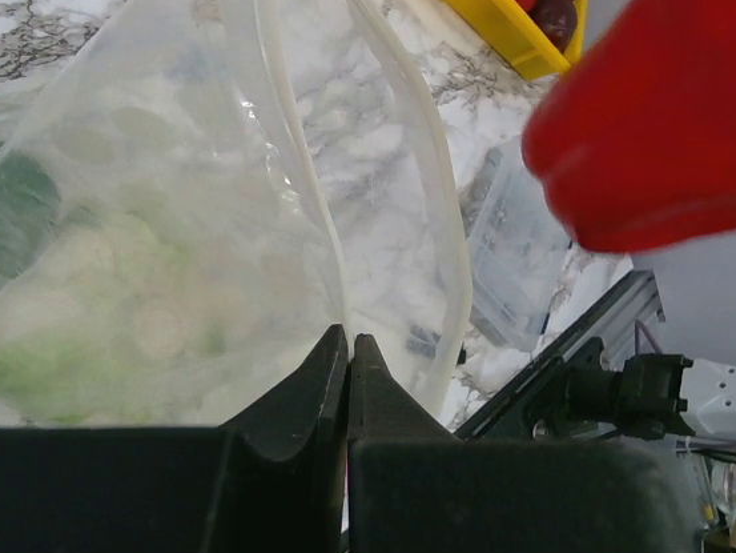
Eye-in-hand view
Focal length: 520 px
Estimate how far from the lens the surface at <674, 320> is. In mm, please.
About 836 millimetres.

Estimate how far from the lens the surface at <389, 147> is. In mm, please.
About 488 millimetres.

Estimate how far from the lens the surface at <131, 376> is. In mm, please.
About 302 millimetres.

